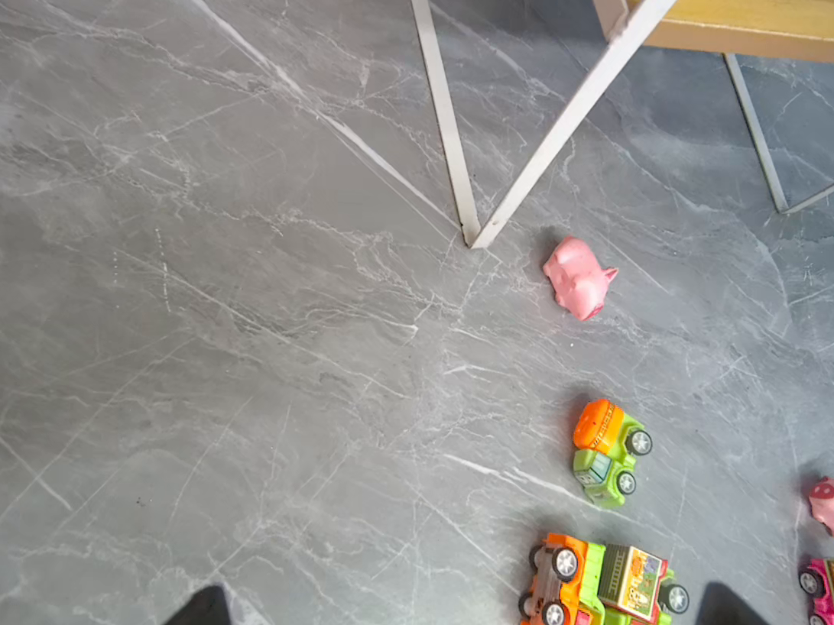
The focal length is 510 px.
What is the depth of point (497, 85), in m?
0.355
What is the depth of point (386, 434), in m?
0.266
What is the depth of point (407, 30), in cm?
33.9
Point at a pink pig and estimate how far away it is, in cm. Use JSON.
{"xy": [573, 270], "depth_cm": 30.3}
